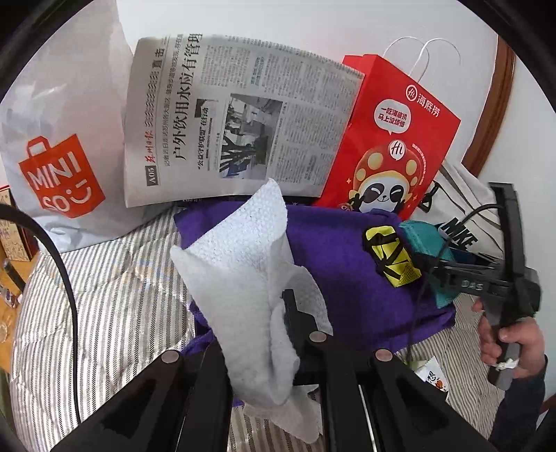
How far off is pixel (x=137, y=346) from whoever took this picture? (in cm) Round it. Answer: 15 centimetres
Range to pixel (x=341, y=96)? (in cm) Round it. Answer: 21 centimetres
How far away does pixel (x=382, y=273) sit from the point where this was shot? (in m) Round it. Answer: 0.28 metres
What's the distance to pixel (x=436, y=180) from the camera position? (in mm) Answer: 326 millimetres
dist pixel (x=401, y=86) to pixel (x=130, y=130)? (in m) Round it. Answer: 0.33 metres
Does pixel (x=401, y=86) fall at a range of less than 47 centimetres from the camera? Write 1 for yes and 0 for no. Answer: 1
